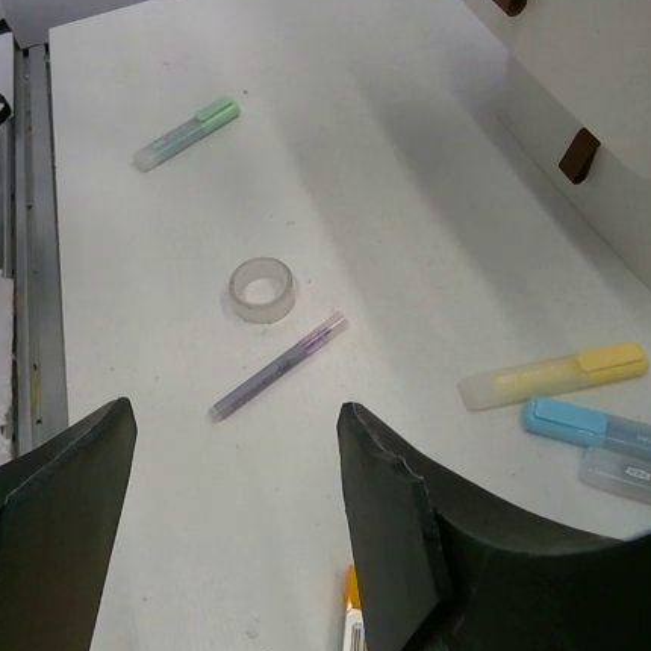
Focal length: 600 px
**Question:** need to line the fingers up with the pale yellow marker @ (615, 364), which way, left or right?
**Answer:** Right

**Question:** Left or right: which way must the jaws travel to line up with the blue pen @ (548, 417)?
**Answer:** Right

**Question:** From this vantage point, how far off is the purple pen @ (336, 326)?
**Answer:** Around 43.9 centimeters

